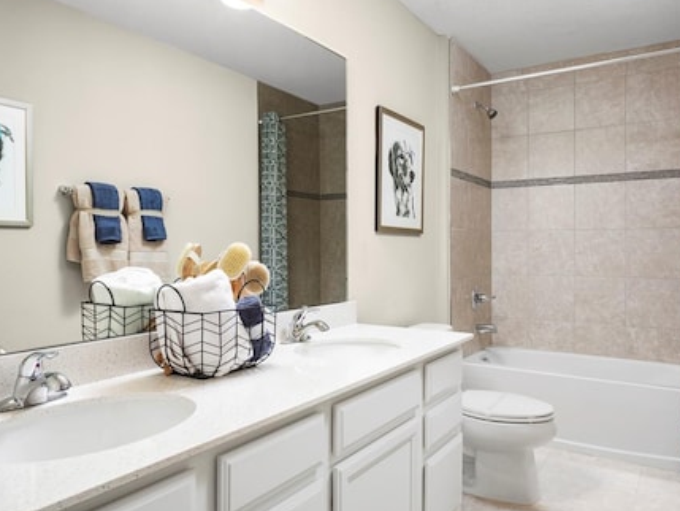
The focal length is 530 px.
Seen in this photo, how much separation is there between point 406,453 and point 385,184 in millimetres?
1376

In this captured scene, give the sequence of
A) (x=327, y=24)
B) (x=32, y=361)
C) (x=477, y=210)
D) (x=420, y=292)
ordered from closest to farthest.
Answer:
(x=32, y=361) → (x=327, y=24) → (x=420, y=292) → (x=477, y=210)

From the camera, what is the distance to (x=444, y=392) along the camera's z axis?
6.34ft

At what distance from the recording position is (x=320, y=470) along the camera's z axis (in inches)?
50.9

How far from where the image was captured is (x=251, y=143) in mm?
1916

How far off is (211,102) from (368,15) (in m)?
1.16

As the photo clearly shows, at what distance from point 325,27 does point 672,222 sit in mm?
2495

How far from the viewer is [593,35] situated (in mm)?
3204

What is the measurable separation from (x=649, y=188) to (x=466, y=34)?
60.2 inches

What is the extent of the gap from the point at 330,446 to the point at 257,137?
3.71 ft

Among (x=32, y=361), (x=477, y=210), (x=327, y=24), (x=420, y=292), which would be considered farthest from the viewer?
(x=477, y=210)

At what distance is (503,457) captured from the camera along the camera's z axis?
7.97 ft

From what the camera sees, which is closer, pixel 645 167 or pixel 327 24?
pixel 327 24

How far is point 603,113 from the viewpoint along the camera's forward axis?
3.49m

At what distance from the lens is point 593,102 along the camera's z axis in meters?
3.51

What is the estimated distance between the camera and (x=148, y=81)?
157 centimetres

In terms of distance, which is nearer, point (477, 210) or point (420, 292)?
point (420, 292)

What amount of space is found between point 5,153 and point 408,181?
1951 millimetres

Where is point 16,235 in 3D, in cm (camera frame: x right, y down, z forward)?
(-73, -4, 124)

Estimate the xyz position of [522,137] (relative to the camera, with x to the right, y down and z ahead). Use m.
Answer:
(1.32, -0.85, 3.79)

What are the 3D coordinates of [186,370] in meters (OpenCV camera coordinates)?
(-0.39, 0.30, 1.38)

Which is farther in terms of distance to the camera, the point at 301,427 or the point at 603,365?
the point at 603,365

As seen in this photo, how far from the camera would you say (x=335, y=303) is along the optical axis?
230 centimetres
